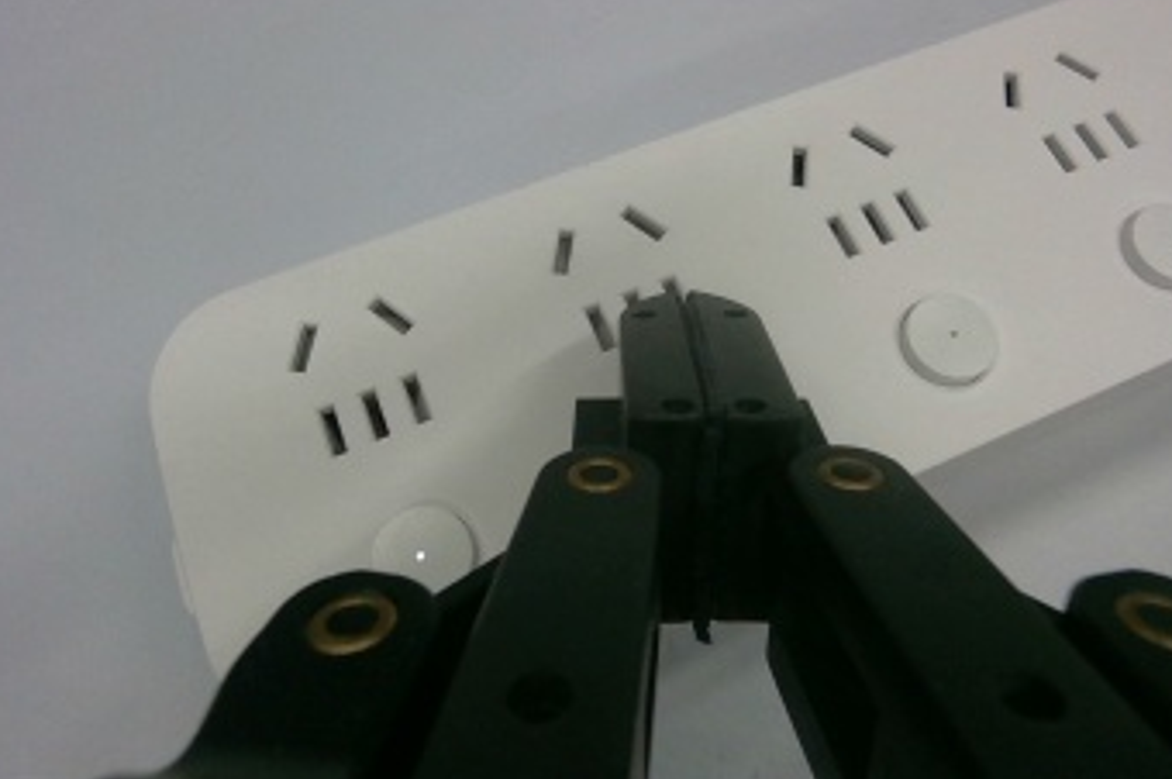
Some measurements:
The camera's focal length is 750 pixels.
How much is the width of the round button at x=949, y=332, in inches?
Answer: 0.6 inches
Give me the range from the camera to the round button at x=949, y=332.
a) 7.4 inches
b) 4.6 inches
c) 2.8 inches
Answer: b
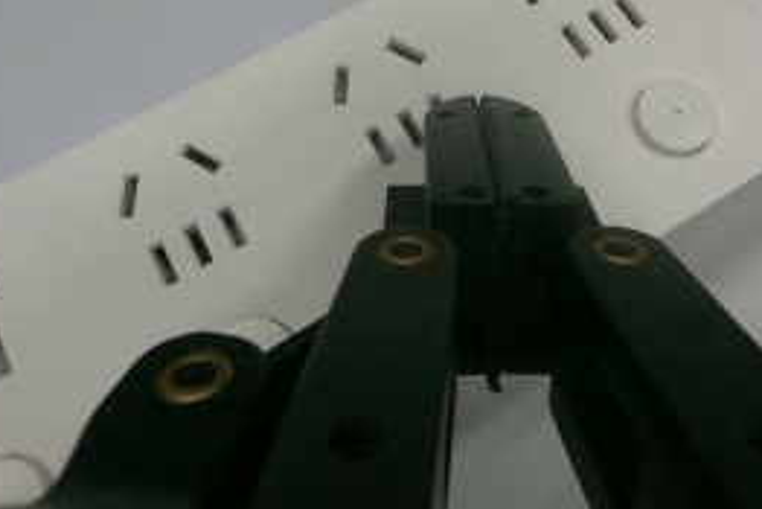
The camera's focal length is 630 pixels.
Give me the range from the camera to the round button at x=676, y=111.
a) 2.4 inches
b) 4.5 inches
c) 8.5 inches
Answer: b
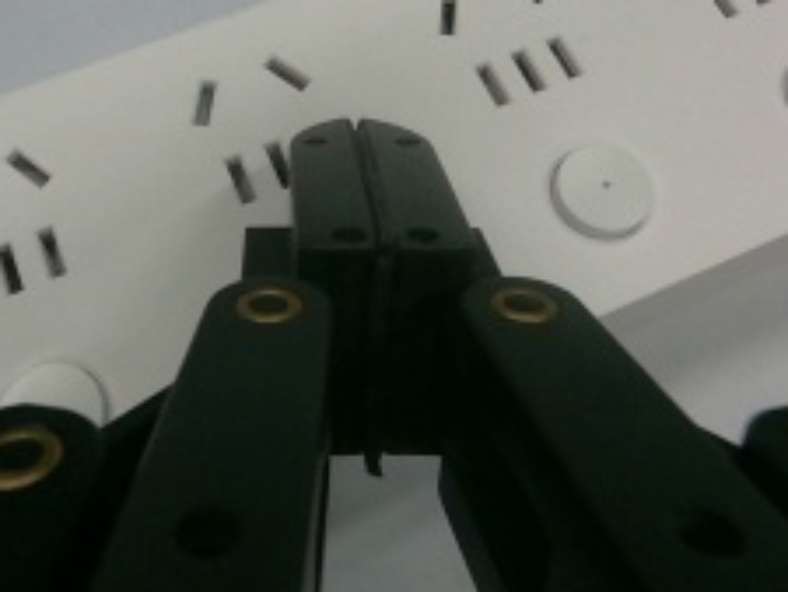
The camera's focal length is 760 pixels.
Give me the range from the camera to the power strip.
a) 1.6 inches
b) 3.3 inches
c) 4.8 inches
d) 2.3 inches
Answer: c
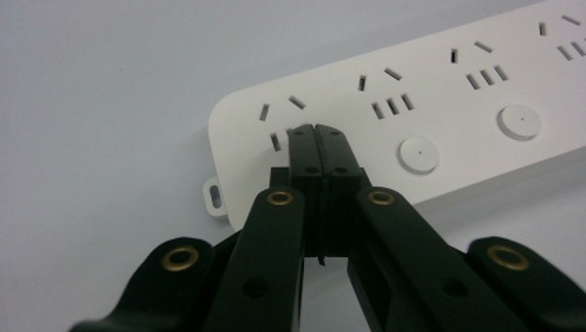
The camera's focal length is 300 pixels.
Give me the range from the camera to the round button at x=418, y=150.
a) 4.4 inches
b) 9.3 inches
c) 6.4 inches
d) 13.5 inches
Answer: a
